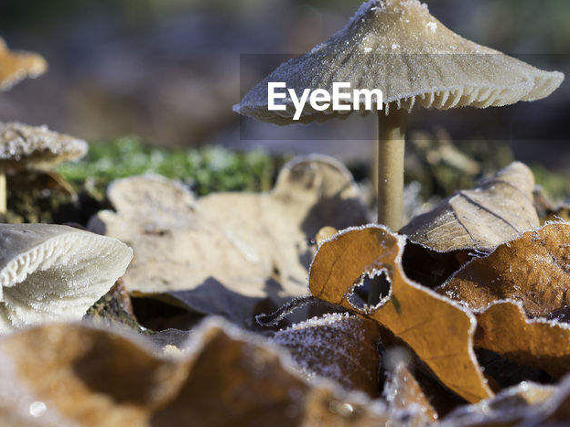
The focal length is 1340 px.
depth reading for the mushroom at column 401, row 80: 16 cm
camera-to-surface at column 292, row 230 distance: 19 cm
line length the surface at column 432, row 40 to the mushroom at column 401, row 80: 1 cm
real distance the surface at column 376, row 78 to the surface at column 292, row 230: 4 cm
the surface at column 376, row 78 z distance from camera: 16 cm
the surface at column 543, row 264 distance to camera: 15 cm
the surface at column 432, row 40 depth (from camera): 17 cm
